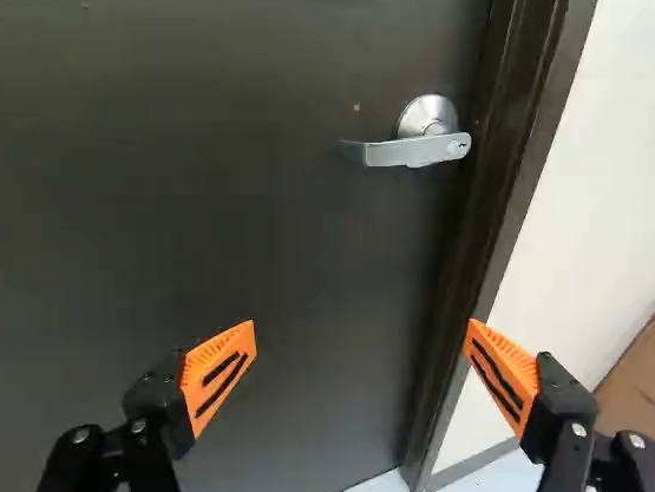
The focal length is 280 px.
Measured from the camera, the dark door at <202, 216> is 333 mm away.
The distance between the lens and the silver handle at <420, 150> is 290 mm.
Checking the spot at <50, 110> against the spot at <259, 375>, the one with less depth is the spot at <50, 110>.
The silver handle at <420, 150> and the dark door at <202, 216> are 249 mm apart.
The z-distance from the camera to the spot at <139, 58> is 261 mm.
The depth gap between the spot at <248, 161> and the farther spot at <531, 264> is 103 mm.
